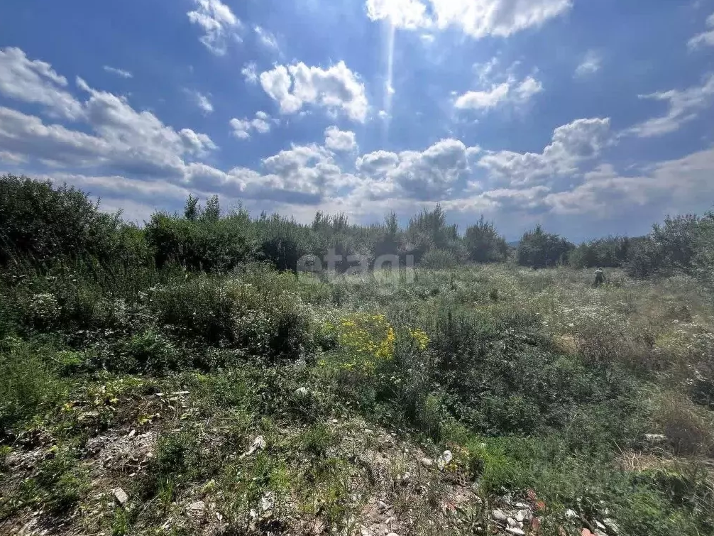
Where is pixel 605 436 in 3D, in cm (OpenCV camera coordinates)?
(257, 175, 316)

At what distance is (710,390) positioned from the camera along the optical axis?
13.0 feet

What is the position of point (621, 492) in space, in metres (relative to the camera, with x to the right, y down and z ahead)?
(1.92, 1.64, 2.22)

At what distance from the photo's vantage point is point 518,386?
412cm

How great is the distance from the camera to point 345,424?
3096 mm

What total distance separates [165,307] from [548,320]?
24.5ft

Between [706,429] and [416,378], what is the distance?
2.97m

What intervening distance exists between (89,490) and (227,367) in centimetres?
182

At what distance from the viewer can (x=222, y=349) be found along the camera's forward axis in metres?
4.39

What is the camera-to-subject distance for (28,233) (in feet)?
20.8

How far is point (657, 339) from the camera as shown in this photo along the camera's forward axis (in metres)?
5.41

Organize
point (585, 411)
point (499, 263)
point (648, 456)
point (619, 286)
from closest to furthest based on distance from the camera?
1. point (648, 456)
2. point (585, 411)
3. point (619, 286)
4. point (499, 263)

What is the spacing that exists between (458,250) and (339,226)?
35.8 ft

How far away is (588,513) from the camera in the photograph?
217 centimetres

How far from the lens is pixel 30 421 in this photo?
8.44 ft

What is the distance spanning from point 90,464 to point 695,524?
4110 mm

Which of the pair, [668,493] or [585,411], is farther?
[585,411]

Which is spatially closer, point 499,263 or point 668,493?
point 668,493

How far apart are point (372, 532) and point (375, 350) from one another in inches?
87.4

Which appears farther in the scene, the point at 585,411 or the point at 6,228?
the point at 6,228

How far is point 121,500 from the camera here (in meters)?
2.02

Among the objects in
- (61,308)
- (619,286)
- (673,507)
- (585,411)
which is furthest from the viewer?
(619,286)

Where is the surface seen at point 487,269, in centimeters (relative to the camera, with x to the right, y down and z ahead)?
(709, 10, 1656)
